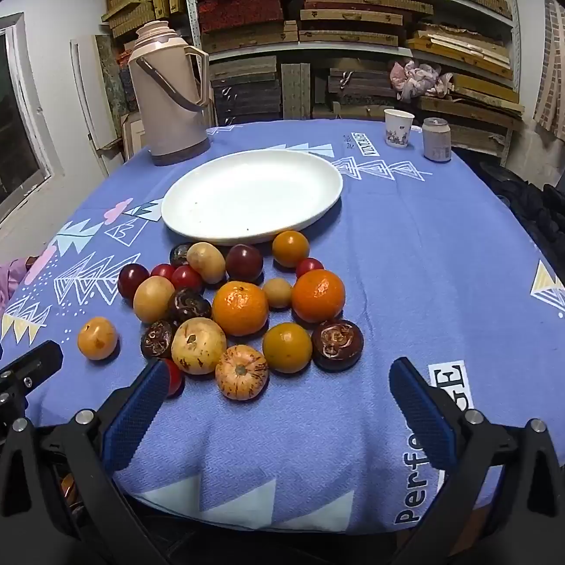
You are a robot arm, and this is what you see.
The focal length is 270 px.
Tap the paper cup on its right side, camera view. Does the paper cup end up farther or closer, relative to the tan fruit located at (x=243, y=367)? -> closer
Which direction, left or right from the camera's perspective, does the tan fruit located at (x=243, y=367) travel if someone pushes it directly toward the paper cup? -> right
